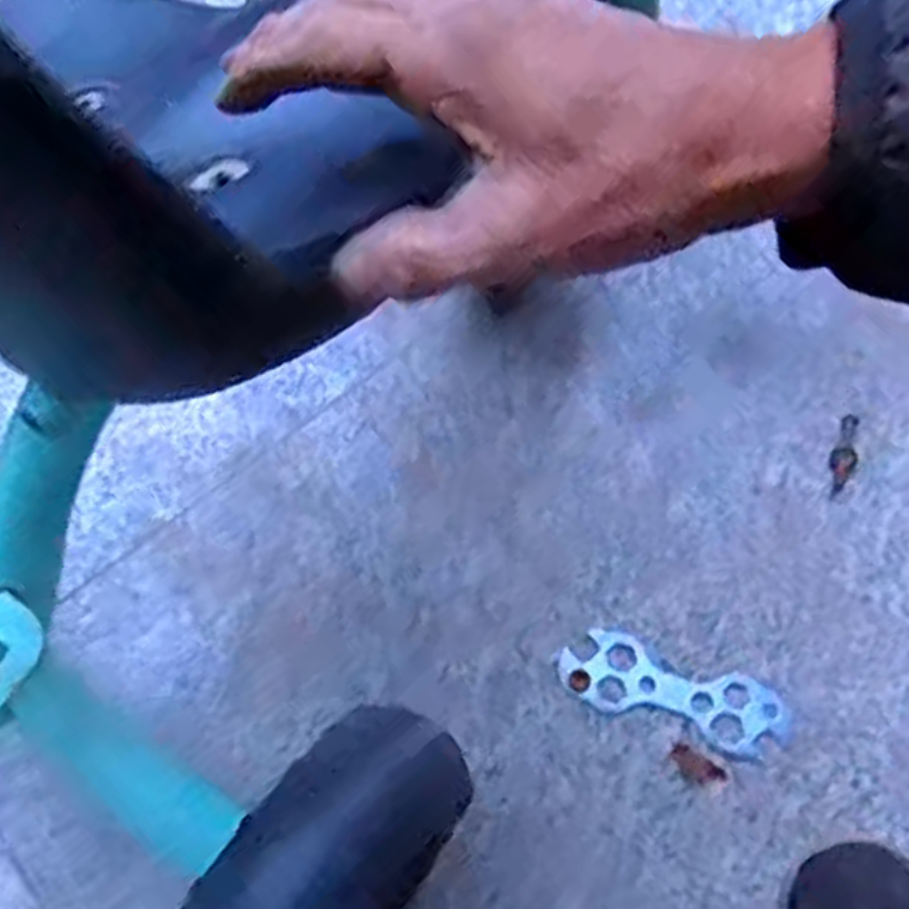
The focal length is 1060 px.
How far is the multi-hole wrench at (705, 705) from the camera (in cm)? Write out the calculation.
Opposite edges: (558, 655), (785, 736)
Physical size across the view ≈ 13.6 cm
Size in pixels = √((785 − 558)² + (736 − 655)²) = 241 px
Depth = focal length × physical size / size in pixels = 1060 × 13.6 / 241 = 59.8 cm
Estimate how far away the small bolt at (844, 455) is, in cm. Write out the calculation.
Opposite edges: (844, 416), (842, 493)
Physical size across the view ≈ 4.7 cm
Size in pixels = √((844 − 842)² + (493 − 416)²) = 77 px
Depth = focal length × physical size / size in pixels = 1060 × 4.7 / 77 = 64.7 cm
